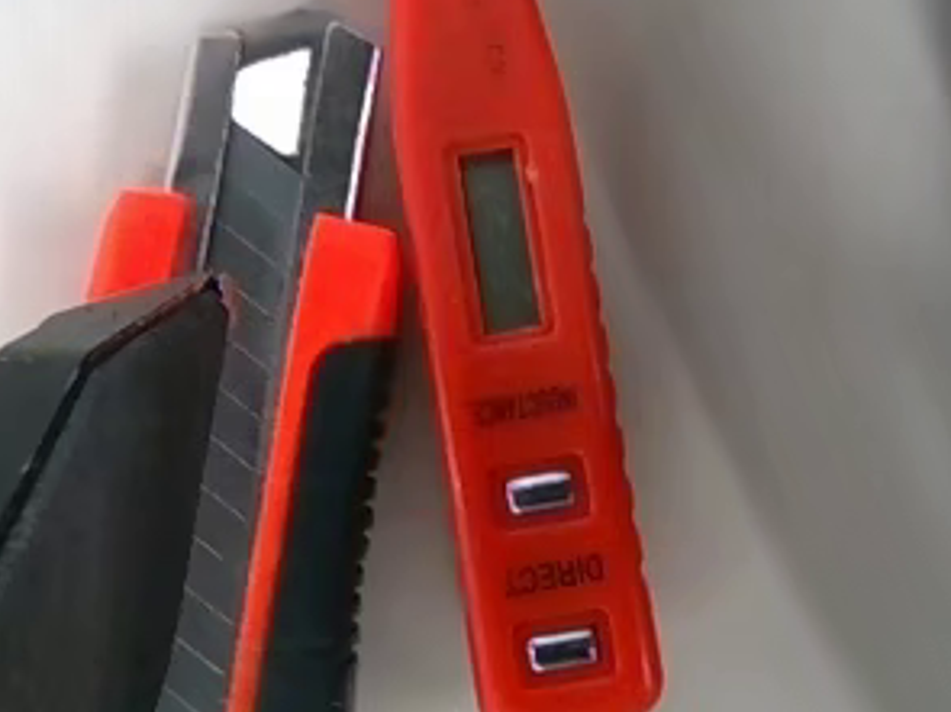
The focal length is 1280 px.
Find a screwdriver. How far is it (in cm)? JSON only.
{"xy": [562, 629], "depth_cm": 11.5}
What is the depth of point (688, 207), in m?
0.132
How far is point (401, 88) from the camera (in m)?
0.119
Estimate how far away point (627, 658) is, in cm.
11.5
